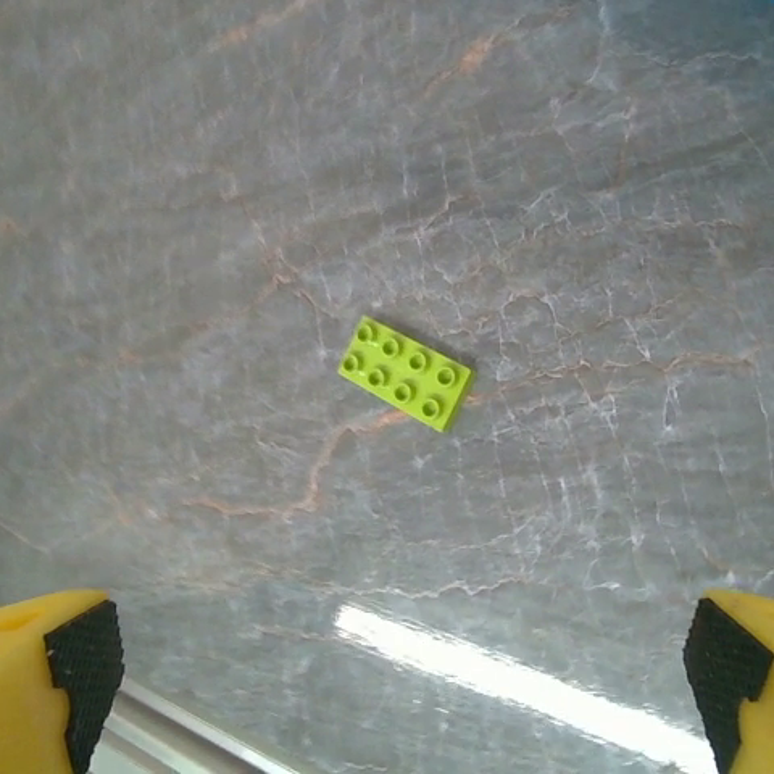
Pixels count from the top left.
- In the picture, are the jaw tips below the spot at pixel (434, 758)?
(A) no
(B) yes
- A
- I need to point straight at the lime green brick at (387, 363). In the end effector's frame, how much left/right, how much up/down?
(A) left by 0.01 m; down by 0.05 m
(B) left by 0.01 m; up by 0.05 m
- A
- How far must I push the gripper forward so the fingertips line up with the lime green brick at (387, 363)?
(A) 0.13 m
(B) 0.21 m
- B
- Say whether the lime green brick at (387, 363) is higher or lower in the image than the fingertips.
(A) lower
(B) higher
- B
